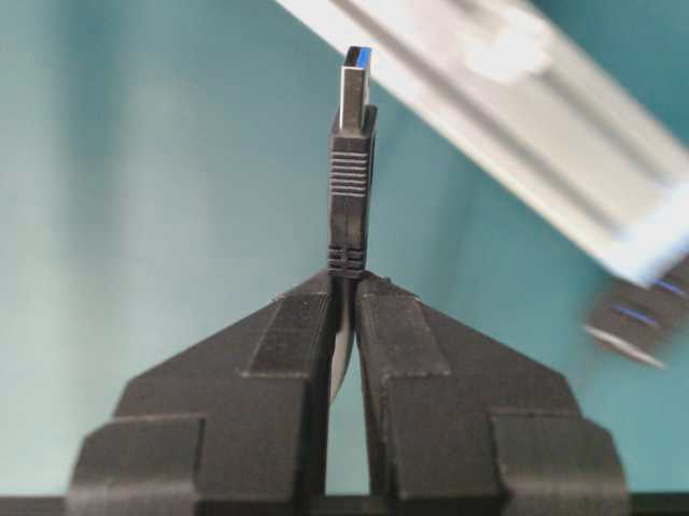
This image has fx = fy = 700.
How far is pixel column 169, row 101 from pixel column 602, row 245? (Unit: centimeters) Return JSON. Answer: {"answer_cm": 22.5}
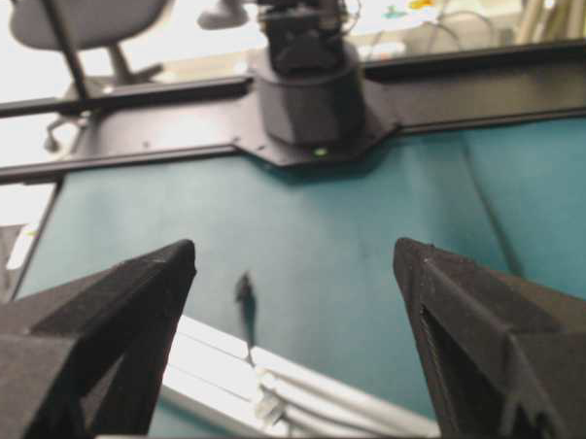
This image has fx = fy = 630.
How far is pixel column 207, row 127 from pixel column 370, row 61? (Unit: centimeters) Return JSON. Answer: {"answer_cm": 24.7}
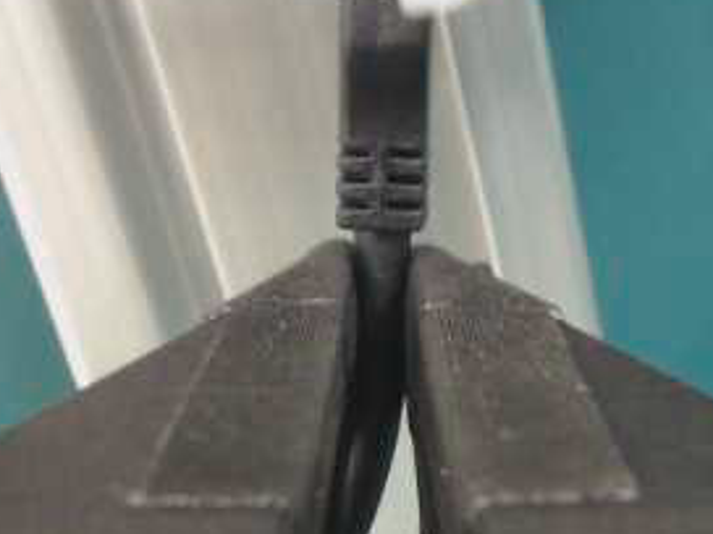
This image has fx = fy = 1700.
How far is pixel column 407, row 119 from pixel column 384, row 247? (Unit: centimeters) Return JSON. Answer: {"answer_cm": 1.2}
